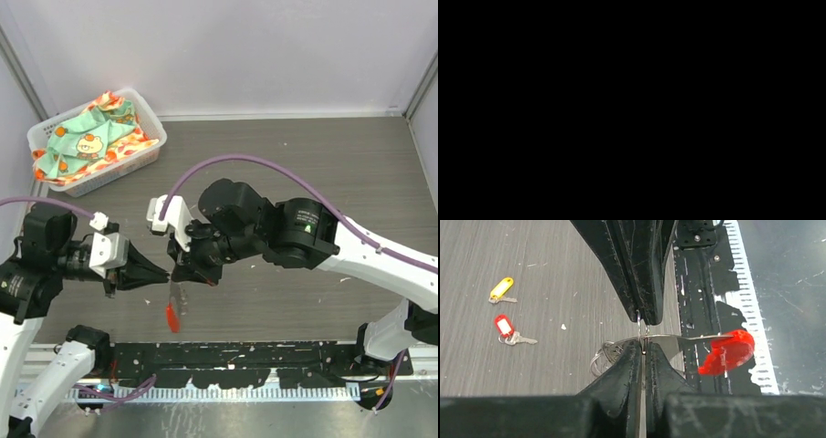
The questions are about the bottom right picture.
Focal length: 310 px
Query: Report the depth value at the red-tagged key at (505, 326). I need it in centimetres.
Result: 51.9 cm.
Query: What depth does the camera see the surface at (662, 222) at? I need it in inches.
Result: Roughly 5.2 in from the viewpoint.
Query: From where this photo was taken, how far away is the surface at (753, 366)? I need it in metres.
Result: 0.443 m, roughly.
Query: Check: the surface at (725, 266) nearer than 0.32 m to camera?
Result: No.
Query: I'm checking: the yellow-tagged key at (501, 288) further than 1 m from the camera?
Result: No.
